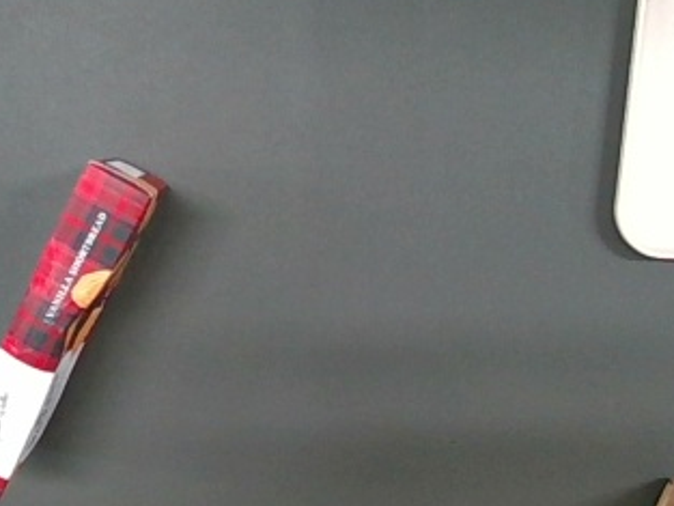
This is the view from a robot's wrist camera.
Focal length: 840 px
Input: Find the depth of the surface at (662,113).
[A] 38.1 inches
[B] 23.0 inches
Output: B
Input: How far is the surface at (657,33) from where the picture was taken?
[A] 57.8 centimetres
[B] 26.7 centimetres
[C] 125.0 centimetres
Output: A
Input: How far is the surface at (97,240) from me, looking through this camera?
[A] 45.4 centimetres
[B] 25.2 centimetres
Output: A
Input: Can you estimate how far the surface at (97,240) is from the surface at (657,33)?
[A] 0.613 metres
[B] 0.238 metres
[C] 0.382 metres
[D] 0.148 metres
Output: C
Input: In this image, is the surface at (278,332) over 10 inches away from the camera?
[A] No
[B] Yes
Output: B
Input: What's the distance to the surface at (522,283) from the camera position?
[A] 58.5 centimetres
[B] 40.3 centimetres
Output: A
